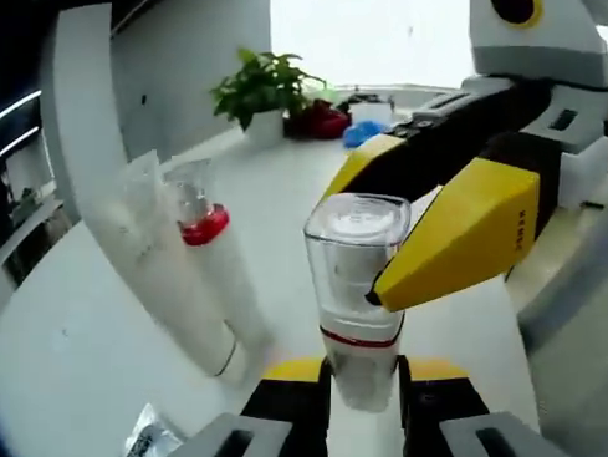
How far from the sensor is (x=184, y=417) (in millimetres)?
169

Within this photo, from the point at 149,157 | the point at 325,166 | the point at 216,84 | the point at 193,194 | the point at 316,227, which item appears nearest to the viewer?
the point at 316,227

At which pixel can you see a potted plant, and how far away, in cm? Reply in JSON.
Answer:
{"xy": [262, 86], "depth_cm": 75.9}

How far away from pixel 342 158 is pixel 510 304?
54.5 centimetres

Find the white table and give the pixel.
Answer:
(70, 360)

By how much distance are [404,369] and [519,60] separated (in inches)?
6.10

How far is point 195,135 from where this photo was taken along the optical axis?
2.519 m

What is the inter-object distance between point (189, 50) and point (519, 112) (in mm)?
2921

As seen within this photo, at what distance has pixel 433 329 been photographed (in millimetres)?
209

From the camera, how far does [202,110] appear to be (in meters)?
2.357

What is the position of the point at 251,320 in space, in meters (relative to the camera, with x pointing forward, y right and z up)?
(0.213, -0.047, -0.077)

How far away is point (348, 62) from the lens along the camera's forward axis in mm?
1845

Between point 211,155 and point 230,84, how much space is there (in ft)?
0.948

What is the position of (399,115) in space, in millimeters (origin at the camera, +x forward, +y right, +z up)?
(1207, 468, 594)

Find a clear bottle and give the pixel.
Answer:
(356, 292)

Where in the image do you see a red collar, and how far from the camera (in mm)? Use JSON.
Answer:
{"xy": [207, 228], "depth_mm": 171}

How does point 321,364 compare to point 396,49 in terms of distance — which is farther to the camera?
point 396,49

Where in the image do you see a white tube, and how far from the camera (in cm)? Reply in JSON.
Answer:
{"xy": [163, 267], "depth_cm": 13.5}

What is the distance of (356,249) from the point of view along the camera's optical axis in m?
0.062

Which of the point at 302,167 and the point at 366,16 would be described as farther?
the point at 366,16

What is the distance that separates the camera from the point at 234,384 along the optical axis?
0.188 meters

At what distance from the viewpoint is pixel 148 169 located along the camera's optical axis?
0.128 meters
